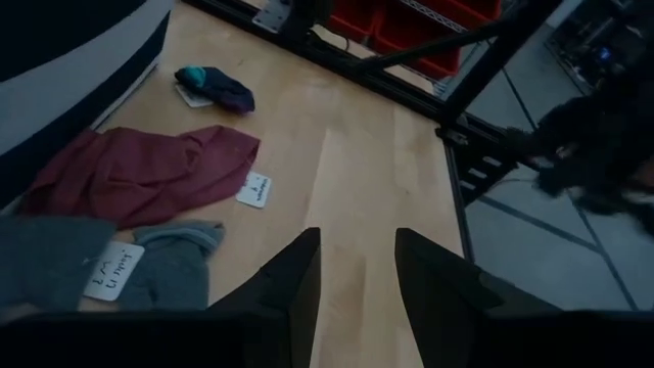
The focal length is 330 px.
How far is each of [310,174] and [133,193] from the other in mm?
221

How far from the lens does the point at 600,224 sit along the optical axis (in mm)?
2517

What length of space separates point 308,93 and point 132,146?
324 mm

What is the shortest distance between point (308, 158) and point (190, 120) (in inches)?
6.52

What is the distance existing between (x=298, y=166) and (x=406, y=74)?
0.48m

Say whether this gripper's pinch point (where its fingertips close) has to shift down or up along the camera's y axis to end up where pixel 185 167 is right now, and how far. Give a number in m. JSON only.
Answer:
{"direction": "up", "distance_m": 0.041}

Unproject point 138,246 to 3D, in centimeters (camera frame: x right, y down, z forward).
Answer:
(-17.1, 5.3, 29.3)

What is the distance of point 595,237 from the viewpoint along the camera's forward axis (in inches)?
92.81

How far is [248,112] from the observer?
1.608 feet

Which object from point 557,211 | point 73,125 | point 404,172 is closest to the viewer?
point 73,125

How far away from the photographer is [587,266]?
2.07 meters

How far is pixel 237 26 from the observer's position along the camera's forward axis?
62.9 cm

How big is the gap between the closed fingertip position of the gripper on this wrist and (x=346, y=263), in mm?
294

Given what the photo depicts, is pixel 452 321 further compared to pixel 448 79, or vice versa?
pixel 448 79

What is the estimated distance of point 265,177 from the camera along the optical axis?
1.386 feet

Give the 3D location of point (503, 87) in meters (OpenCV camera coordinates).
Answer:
(1.828, -1.050, 3.454)

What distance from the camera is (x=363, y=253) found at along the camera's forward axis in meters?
0.41

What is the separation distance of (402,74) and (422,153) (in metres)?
0.27

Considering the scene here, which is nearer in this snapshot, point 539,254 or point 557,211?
point 539,254

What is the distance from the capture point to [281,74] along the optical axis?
0.59 metres

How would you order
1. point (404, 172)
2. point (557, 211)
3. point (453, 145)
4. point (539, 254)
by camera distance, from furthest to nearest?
point (557, 211)
point (539, 254)
point (453, 145)
point (404, 172)

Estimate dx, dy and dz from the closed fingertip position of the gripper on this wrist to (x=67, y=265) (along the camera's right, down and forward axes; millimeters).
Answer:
(-212, 41, 143)

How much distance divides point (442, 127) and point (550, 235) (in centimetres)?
188.5

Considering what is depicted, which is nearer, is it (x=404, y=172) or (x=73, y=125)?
(x=73, y=125)

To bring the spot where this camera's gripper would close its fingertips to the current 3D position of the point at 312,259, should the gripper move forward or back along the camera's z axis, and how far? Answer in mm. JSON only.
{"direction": "back", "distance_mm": 28}

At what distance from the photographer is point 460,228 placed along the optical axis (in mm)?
528

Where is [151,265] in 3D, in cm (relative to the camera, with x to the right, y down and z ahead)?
(-15.6, 6.8, 28.9)
